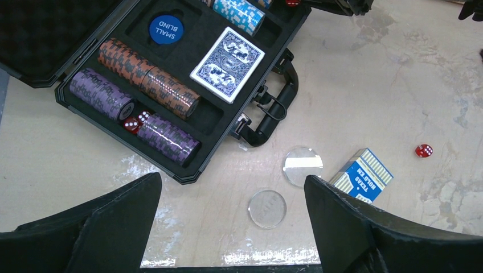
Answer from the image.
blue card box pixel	(361, 178)
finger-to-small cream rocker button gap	not in the image
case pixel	(181, 174)
